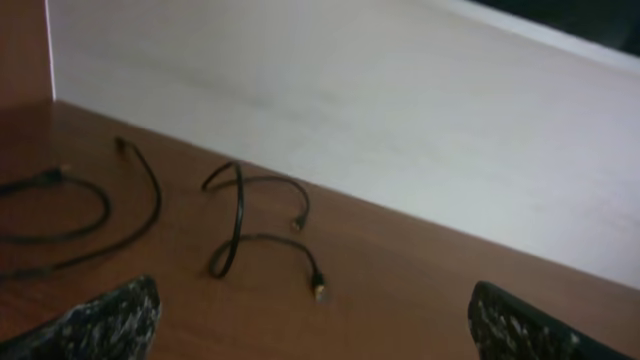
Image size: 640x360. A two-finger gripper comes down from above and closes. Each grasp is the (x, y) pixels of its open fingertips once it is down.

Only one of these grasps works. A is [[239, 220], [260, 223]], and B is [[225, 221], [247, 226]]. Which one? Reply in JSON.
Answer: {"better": "B", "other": "finger_hits_object"}

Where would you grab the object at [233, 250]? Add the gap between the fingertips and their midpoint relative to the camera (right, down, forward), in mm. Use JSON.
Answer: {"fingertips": [[226, 214], [248, 217]], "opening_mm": 29, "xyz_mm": [-115, 49, 449]}

